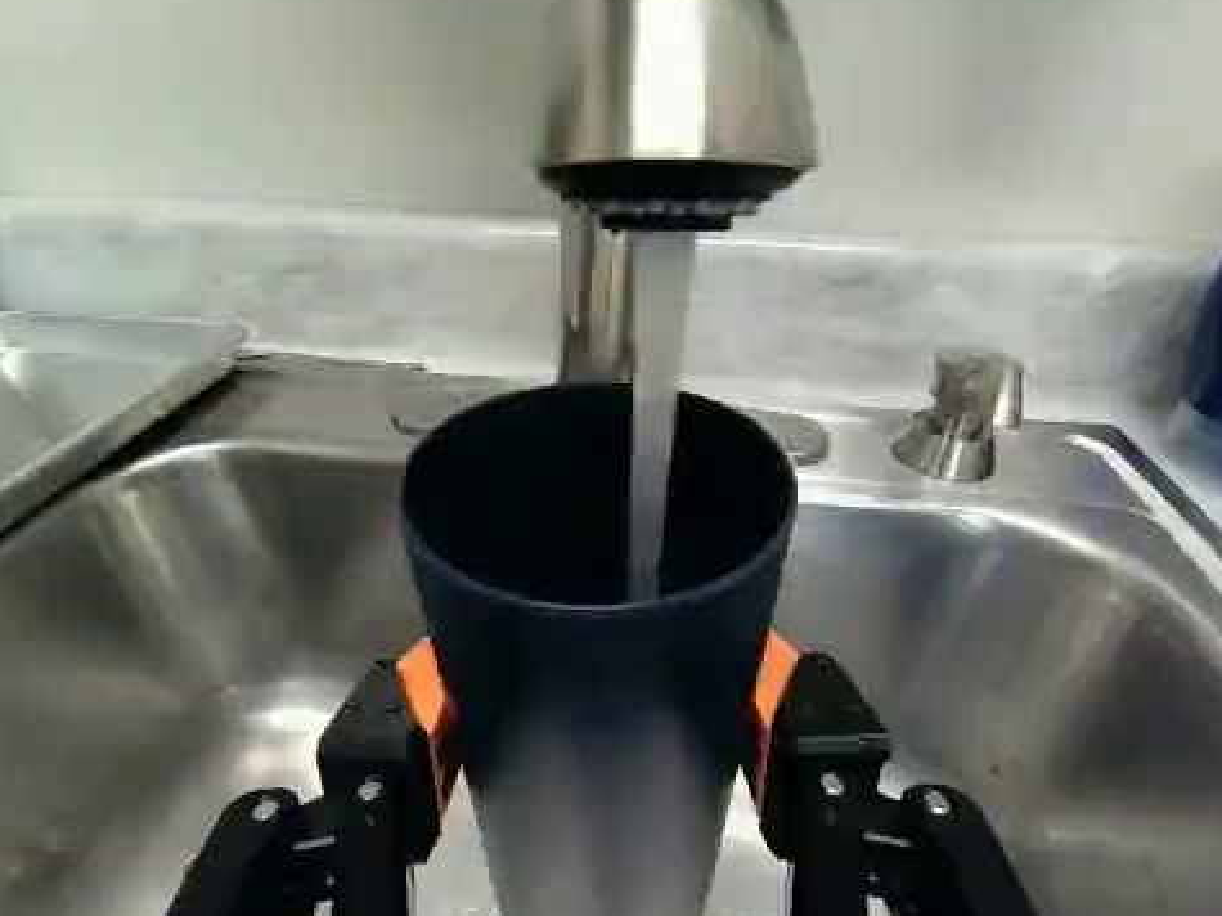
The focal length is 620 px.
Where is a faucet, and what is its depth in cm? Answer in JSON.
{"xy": [677, 122], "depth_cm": 9.2}
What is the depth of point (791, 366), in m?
0.410
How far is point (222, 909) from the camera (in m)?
0.101
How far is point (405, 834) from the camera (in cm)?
12.3
